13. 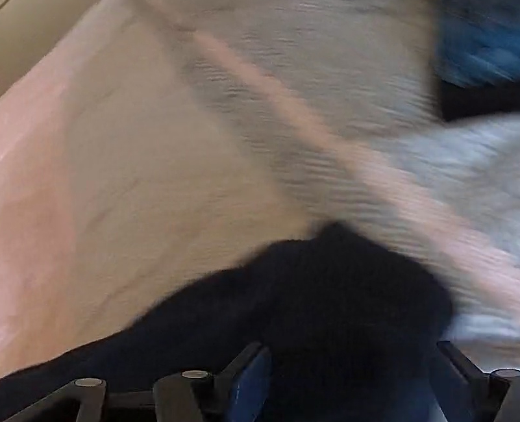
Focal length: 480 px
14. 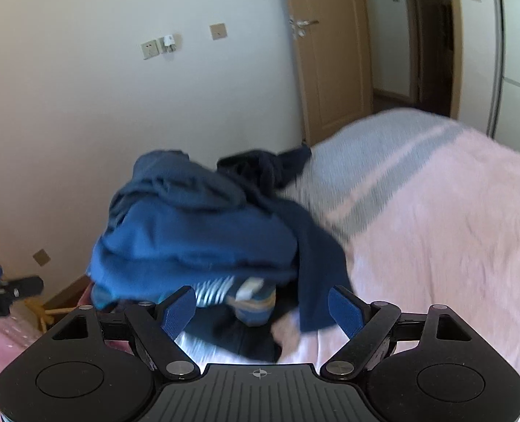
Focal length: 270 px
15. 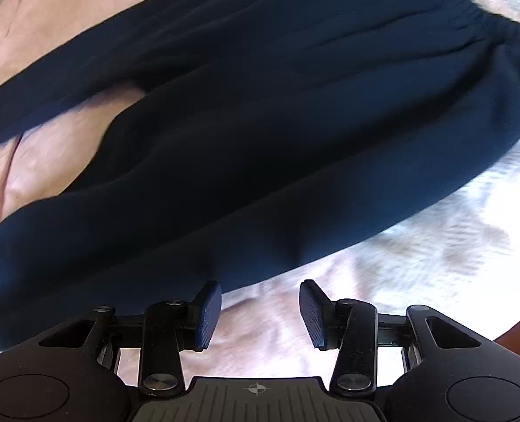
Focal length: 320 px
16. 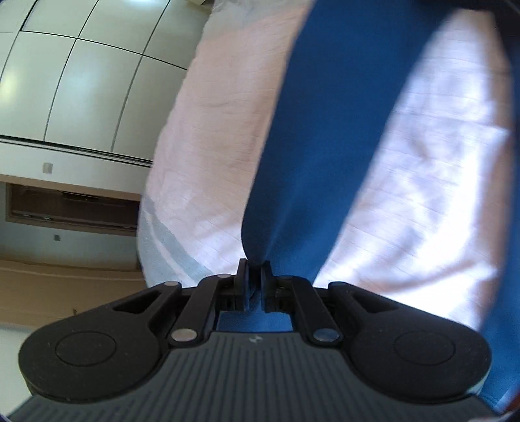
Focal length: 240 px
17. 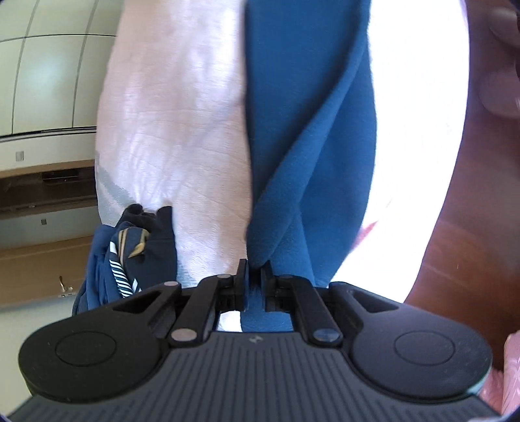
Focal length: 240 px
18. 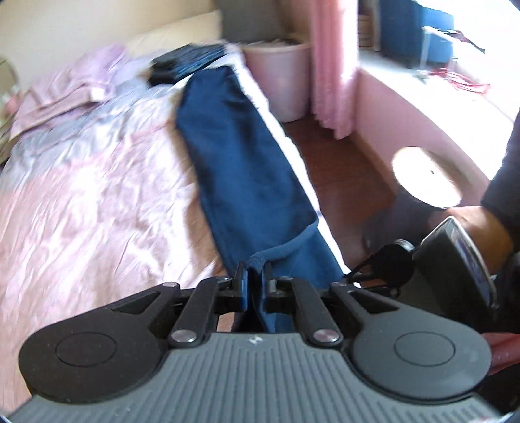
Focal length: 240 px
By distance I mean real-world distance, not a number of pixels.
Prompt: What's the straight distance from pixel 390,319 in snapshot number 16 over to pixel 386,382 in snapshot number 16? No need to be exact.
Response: 1 inch

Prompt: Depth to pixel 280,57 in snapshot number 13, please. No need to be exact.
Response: 18 inches

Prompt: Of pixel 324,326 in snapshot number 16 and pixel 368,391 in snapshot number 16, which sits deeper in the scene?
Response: pixel 324,326 in snapshot number 16

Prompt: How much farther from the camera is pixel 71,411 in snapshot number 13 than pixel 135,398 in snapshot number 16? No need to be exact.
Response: 2 inches

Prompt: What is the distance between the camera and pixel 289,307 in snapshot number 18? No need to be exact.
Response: 4 inches

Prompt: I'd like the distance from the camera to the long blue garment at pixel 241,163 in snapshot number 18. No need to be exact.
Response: 19 inches

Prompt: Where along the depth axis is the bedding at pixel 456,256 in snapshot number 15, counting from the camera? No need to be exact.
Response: 6 inches

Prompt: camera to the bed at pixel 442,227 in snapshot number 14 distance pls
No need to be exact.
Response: 20 inches

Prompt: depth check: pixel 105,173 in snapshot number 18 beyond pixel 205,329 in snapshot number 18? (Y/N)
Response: Y

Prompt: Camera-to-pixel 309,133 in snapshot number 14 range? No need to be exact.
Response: 71 inches

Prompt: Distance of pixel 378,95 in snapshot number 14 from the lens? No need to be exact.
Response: 114 inches

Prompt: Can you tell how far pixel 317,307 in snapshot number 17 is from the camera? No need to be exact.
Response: 3 inches

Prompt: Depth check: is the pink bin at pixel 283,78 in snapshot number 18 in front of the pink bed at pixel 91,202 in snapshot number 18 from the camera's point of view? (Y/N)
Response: N

